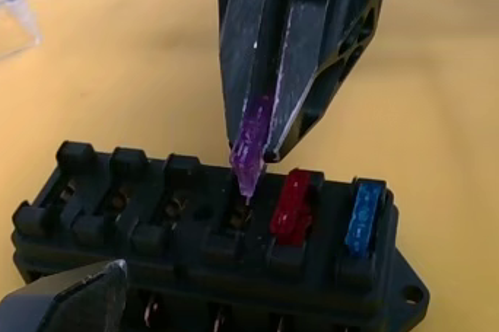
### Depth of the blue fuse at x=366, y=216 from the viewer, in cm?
Seen from the camera, the blue fuse at x=366, y=216 lies at a depth of 12.6 centimetres.

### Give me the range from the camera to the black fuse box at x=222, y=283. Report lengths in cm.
The estimated depth of the black fuse box at x=222, y=283 from the camera is 12.9 centimetres.

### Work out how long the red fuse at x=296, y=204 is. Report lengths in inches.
Tip to tip, the red fuse at x=296, y=204 measures about 0.7 inches.

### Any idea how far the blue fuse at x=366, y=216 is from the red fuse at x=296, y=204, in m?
The blue fuse at x=366, y=216 and the red fuse at x=296, y=204 are 0.016 metres apart.

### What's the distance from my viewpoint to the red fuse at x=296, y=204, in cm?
From the lens, the red fuse at x=296, y=204 is about 13.1 centimetres away.

